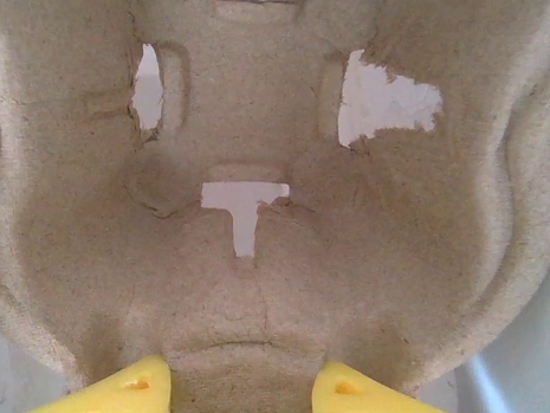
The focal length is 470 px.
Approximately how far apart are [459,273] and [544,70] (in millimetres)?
36

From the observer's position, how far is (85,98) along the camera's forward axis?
84 mm

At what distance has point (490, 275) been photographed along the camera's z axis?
0.082 metres

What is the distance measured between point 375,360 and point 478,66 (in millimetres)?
55

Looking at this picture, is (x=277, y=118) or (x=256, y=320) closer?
(x=256, y=320)

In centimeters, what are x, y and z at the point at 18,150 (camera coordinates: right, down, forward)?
(-4.2, -0.9, 7.3)

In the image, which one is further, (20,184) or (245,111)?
(245,111)

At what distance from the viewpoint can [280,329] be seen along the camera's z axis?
0.283 ft

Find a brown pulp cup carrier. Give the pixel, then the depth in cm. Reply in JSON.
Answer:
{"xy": [239, 159], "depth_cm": 10.9}

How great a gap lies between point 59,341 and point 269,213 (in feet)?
0.172

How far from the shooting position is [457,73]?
80mm

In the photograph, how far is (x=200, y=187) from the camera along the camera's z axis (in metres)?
0.108

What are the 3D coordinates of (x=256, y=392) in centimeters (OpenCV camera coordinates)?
(-0.4, 3.3, 8.3)

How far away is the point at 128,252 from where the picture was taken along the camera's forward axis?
0.096 meters

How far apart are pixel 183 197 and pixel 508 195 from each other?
0.066 m

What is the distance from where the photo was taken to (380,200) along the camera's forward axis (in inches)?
4.05

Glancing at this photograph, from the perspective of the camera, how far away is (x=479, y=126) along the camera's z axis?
0.253 ft
